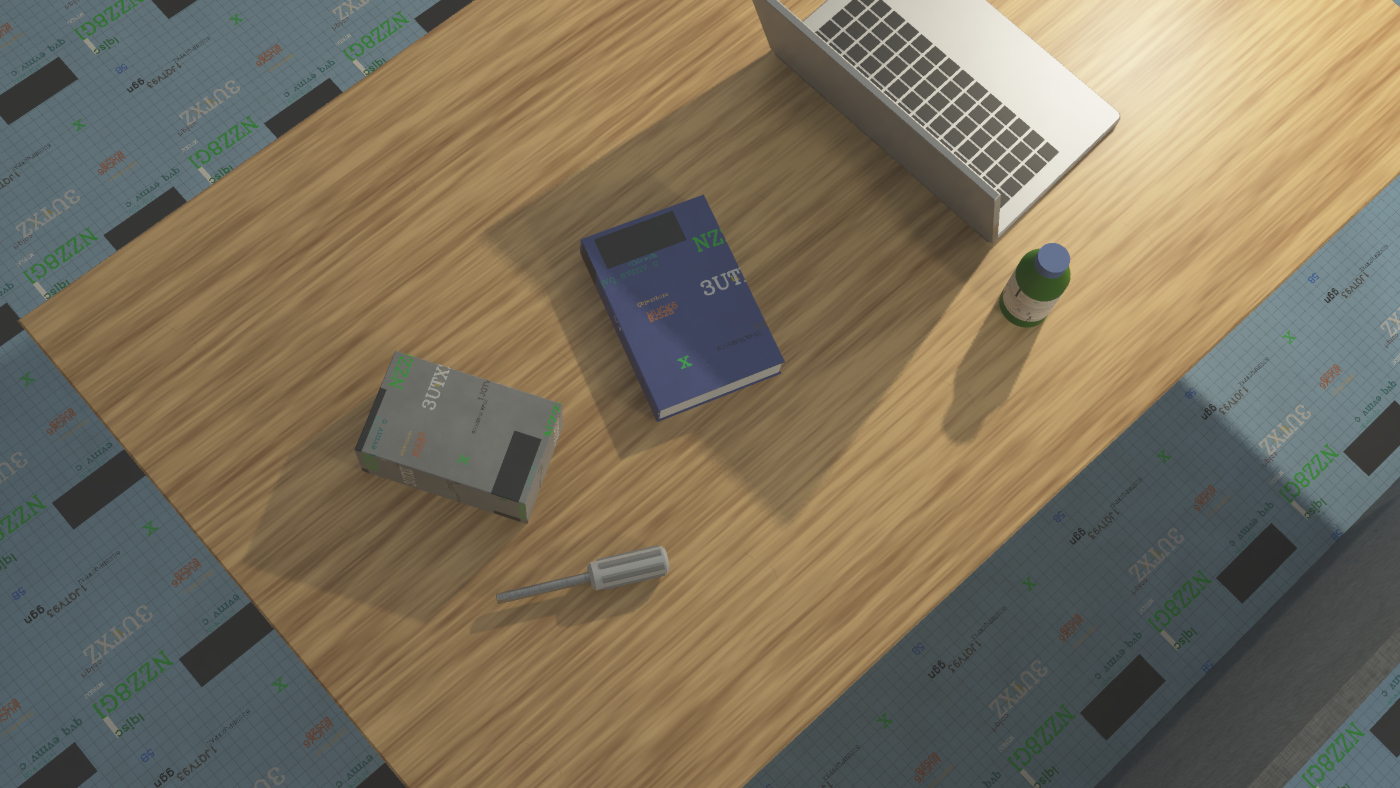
For this image, determine the depth of the screwdriver @ column 602, row 574. [cm] Answer in JSON. -> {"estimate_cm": 145}
Give the 3D distance separating the bottle @ column 1036, row 285 and the box @ column 460, row 437. [cm] Answer in JSON. -> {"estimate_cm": 54}
Do you think the bottle @ column 1036, row 285 or point column 1357, row 481 is closer to the camera? Answer in JSON. -> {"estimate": "bottle @ column 1036, row 285"}
